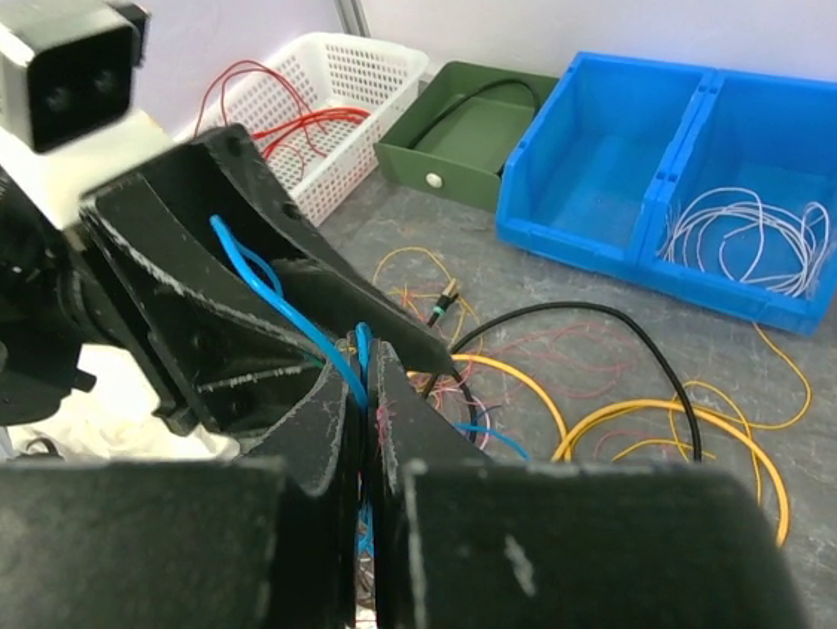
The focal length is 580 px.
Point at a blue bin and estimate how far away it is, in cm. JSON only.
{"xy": [583, 173], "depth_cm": 71.4}
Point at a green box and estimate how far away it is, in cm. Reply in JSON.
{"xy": [463, 151], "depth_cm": 79.5}
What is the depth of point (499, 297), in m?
0.64
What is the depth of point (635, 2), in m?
0.64
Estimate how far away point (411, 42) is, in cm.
92.4
